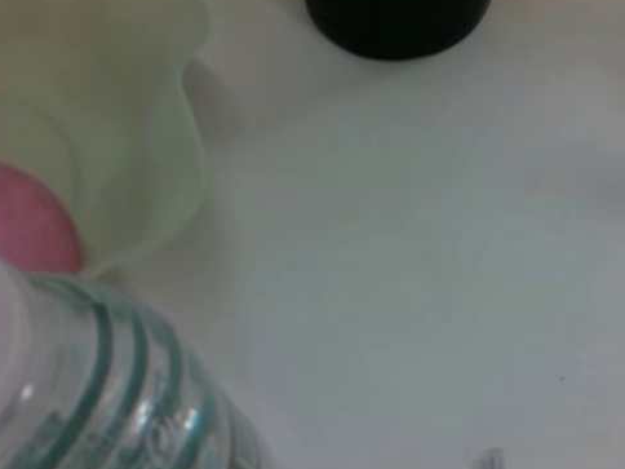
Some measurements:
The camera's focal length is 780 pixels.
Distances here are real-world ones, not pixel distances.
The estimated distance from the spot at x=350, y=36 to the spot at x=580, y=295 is 0.134 m.
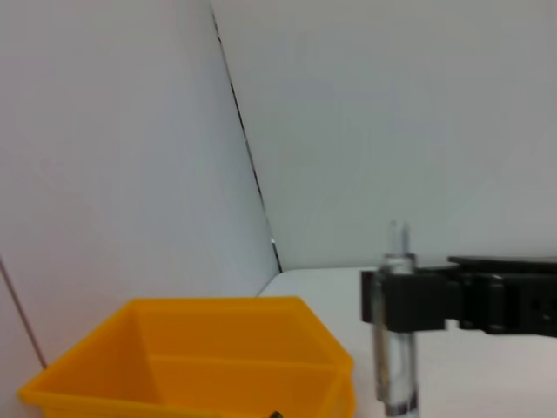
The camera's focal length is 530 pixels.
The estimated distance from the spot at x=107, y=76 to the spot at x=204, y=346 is 0.270 m.
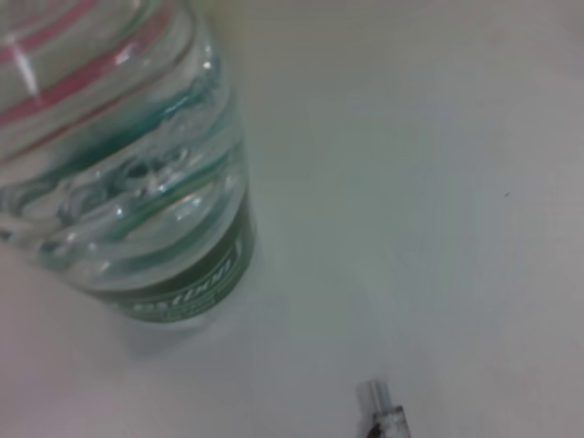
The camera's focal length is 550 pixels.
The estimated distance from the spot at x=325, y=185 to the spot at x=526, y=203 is 0.079 m.
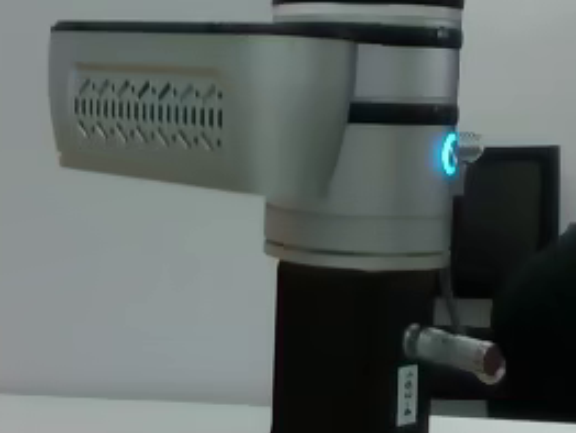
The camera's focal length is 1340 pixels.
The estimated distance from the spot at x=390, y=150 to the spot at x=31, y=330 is 0.528 m.
